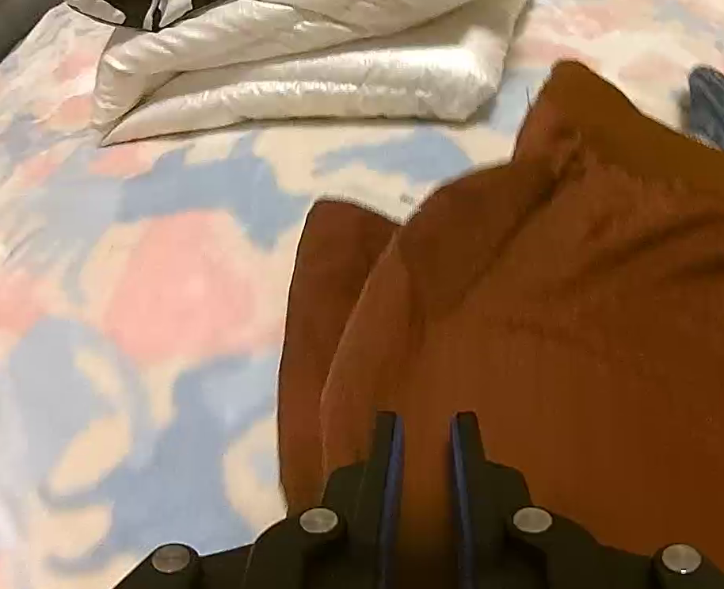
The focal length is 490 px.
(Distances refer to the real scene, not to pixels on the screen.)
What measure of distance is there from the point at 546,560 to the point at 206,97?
1.069ft

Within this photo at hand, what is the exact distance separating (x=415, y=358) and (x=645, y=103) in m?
0.271

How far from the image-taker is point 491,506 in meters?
0.083

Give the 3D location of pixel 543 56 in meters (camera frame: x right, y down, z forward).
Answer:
(0.138, -0.189, 0.333)

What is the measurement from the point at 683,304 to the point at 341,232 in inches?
5.61

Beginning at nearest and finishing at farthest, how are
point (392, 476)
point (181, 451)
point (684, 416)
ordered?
point (392, 476) → point (684, 416) → point (181, 451)

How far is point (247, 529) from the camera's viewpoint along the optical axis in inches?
6.51

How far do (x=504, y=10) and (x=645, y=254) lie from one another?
236 mm

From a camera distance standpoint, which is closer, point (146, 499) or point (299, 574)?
point (299, 574)

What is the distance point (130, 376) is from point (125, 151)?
196 millimetres

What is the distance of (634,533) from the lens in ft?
0.378

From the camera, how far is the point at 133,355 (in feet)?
0.717

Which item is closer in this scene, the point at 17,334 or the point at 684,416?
the point at 684,416

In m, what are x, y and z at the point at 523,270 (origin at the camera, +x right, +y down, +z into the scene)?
(0.061, -0.009, 0.179)

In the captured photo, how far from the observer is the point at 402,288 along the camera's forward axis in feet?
0.559

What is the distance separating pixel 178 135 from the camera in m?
0.325

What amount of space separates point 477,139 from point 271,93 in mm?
135

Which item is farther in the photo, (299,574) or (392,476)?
(392,476)

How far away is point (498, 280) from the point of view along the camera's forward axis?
17.9 cm

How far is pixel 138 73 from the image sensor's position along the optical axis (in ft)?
0.955

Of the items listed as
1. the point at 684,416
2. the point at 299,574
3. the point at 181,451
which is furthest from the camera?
the point at 181,451

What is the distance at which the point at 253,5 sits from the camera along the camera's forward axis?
0.255 m

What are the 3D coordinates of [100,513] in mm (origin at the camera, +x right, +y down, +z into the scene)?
(-116, 92, 174)
